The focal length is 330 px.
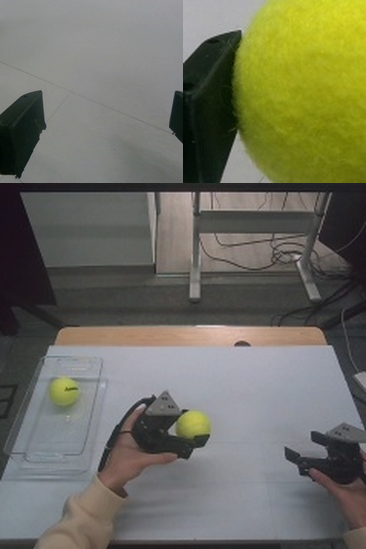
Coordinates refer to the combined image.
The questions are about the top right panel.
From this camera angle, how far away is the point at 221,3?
28.2 cm

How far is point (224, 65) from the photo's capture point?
8.9 cm

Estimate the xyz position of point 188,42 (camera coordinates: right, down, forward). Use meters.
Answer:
(-0.063, -0.037, 0.259)

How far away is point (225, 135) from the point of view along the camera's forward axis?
9.0 cm

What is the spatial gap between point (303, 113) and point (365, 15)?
2.2cm

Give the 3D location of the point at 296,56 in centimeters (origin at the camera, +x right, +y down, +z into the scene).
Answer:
(0.4, -0.7, 6.2)

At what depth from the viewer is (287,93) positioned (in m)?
0.06

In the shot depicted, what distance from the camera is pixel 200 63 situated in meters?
0.09

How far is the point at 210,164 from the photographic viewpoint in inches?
3.26

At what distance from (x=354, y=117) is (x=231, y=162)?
0.16 metres

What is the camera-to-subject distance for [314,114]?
2.43 inches

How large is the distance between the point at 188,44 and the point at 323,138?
213 millimetres

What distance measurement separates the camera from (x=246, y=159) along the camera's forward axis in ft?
0.68

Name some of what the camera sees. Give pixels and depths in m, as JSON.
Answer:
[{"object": "ball", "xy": [360, 86], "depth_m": 0.057}]
